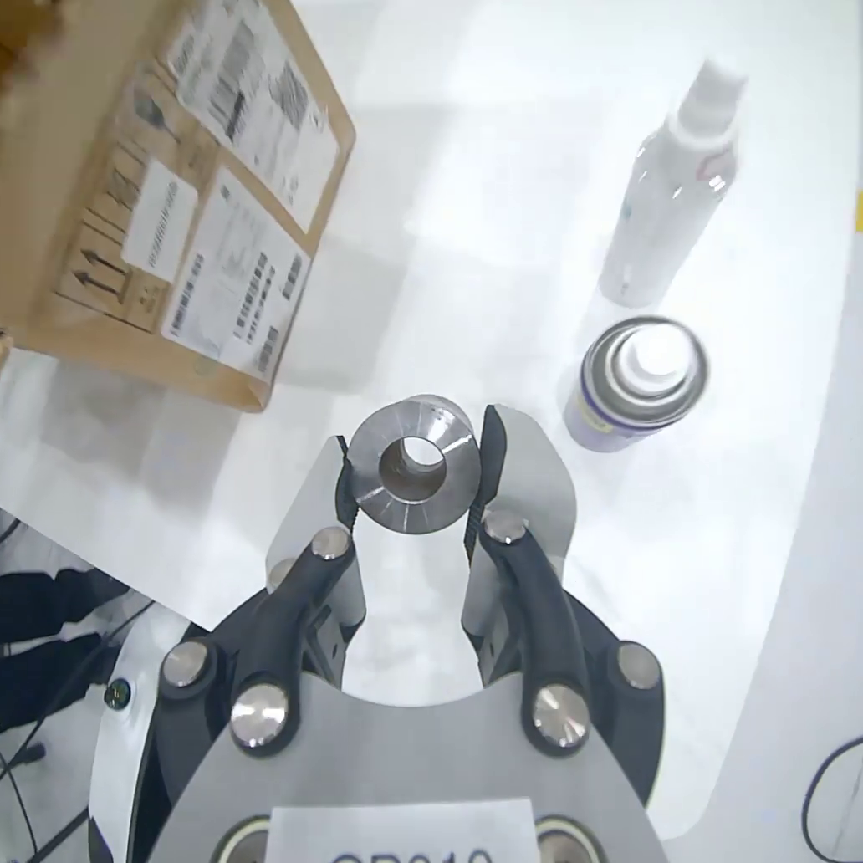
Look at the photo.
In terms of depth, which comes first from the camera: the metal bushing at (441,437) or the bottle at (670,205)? The metal bushing.
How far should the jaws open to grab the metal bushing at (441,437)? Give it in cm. 3.6cm.
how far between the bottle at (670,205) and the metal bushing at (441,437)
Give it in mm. 140mm.
